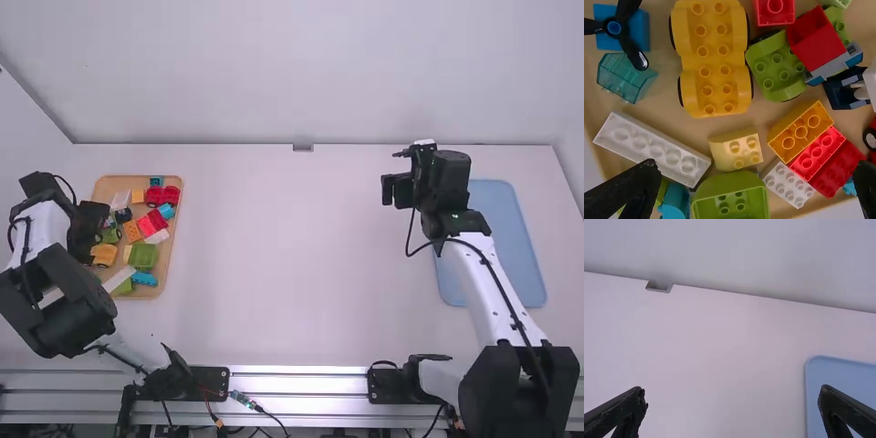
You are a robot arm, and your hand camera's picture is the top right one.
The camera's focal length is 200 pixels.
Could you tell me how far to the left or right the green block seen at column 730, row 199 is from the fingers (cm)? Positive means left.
2.6

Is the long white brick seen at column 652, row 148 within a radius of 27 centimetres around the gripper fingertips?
Yes

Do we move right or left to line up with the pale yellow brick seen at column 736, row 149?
left

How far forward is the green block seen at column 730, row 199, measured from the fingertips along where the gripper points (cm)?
6.8

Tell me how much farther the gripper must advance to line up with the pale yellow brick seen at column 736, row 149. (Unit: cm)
8.2

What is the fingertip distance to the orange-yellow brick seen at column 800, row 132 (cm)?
11.8

